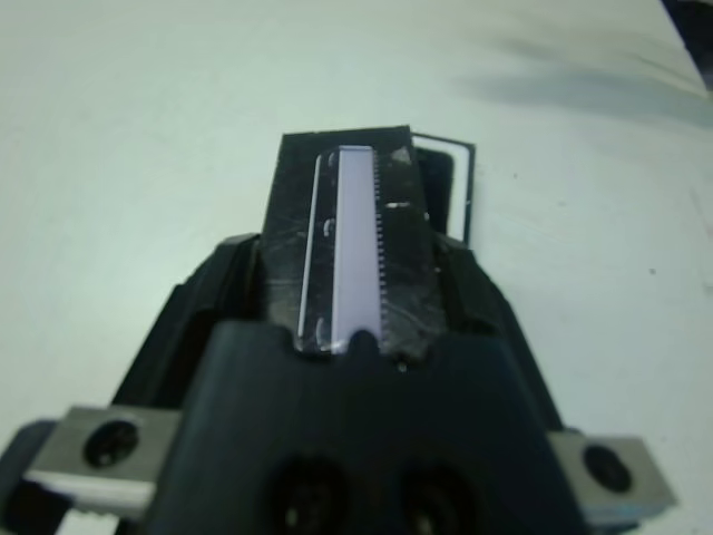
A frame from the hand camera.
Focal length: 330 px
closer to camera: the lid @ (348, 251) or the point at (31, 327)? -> the lid @ (348, 251)
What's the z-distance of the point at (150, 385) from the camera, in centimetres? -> 6.0 cm
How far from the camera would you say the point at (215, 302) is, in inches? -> 3.0 in
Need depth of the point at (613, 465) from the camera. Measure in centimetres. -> 4.9 cm
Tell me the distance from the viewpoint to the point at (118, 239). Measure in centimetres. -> 18.4 cm
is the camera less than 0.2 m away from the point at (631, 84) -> no
